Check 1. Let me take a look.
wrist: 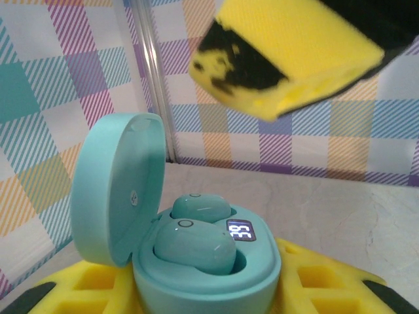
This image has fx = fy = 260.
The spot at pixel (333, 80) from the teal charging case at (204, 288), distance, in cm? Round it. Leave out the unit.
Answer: 7
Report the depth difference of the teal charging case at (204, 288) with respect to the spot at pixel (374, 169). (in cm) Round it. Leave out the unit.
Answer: -57
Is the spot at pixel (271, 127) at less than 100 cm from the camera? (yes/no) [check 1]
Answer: Yes
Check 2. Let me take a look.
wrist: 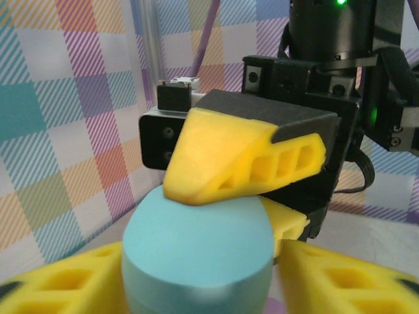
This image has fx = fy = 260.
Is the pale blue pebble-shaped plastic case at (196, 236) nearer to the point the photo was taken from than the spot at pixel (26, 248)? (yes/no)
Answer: Yes
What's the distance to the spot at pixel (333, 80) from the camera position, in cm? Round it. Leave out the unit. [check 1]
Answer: 8
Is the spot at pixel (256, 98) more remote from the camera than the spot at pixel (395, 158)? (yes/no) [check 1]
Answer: No
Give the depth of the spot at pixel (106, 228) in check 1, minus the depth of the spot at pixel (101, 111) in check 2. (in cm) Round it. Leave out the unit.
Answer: -55
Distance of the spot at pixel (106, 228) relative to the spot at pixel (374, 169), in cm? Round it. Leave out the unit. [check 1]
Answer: 71
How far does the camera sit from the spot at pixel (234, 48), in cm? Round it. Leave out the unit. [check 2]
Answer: 64
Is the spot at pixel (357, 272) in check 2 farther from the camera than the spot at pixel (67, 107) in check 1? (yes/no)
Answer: No
